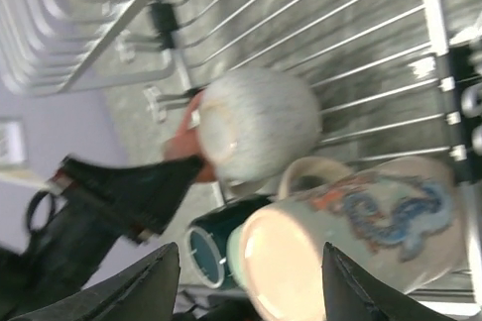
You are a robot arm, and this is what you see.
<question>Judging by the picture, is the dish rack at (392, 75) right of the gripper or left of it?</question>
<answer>right</answer>
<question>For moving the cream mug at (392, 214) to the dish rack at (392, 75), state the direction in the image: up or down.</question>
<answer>up</answer>
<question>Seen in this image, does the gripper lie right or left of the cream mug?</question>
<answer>left</answer>
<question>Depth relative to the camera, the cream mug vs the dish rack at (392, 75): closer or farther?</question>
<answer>closer</answer>
